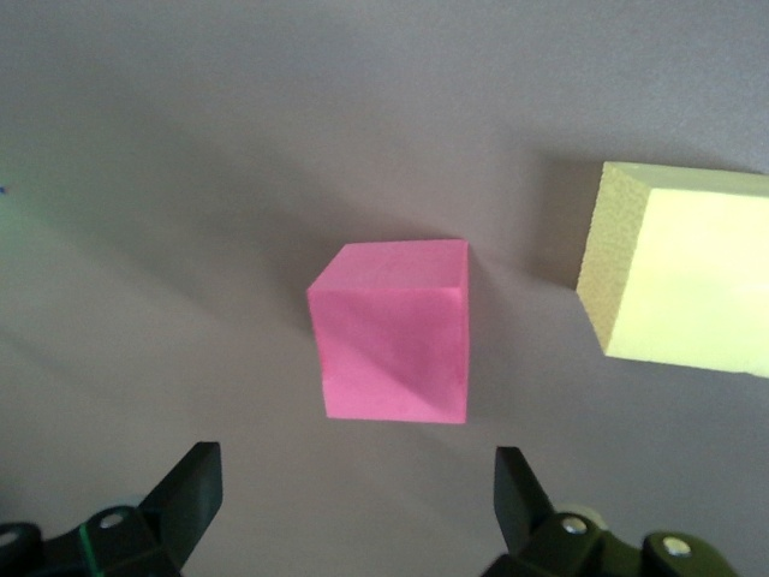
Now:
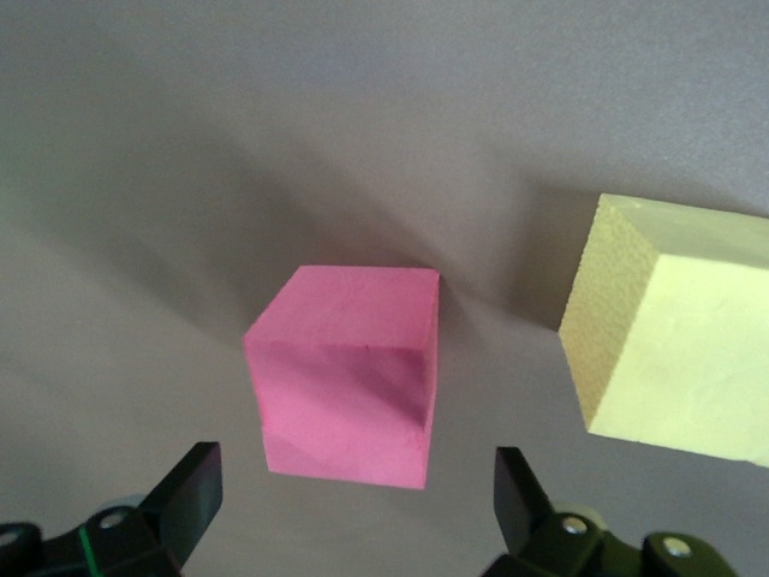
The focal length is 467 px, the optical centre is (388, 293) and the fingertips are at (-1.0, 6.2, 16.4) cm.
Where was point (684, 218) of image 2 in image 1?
[676, 172]
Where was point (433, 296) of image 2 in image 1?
[463, 256]
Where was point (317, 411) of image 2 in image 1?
[370, 355]
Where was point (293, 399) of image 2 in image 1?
[349, 346]
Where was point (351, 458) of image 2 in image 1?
[400, 398]
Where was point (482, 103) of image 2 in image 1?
[497, 92]
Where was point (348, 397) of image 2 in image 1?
[395, 342]
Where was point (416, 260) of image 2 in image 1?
[446, 234]
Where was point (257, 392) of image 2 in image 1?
[318, 341]
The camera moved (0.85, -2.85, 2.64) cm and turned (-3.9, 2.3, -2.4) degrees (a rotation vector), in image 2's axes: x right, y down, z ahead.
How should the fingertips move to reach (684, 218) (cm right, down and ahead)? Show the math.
Match in image 1: (676, 172)
Lens distortion: small
With the camera's turn undone = (676, 172) rotated by (3.9, -2.3, 2.4) degrees = (661, 153)
Disparity in y = 153 - 218 = -65 px
Pixels from centre = 153 - 293 = -140 px
Depth = (focal length * move down - pixels from centre * move ahead) / disparity = (467 * (-2.85) - (-140) * 2.64) / (-65) = (-1330.95 - (-369.6)) / (-65) = -961.35 / (-65) = 14.8 cm
Right of the camera = (x - centre x) * depth / focal length = (684 - 388) * 14.8 / 467 = 9.4 cm
Down from the camera = (y - centre y) * depth / focal length = (218 - 293) * 14.8 / 467 = -2.4 cm
Offset = (right, down, depth) - fingertips = (9.4, -2.4, 14.8) - (-1.0, 6.2, 16.4) = (10.4, -8.6, -1.6) cm
Between the fingers? no
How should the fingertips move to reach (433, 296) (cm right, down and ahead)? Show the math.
Match in image 1: (463, 256)
Lens distortion: small
With the camera's turn undone = (463, 256) rotated by (3.9, -2.3, 2.4) degrees = (447, 227)
Disparity in y = 227 - 296 = -69 px
Pixels from centre = 227 - 293 = -66 px
Depth = (focal length * move down - pixels from centre * move ahead) / disparity = (467 * (-2.85) - (-66) * 2.64) / (-69) = (-1330.95 - (-174.24)) / (-69) = -1156.71 / (-69) = 16.8 cm
Right of the camera = (x - centre x) * depth / focal length = (433 - 388) * 16.8 / 467 = 1.6 cm
Down from the camera = (y - centre y) * depth / focal length = (296 - 293) * 16.8 / 467 = 0.1 cm
Offset = (right, down, depth) - fingertips = (1.6, 0.1, 16.8) - (-1.0, 6.2, 16.4) = (2.6, -6.1, 0.4) cm
Between the fingers? no
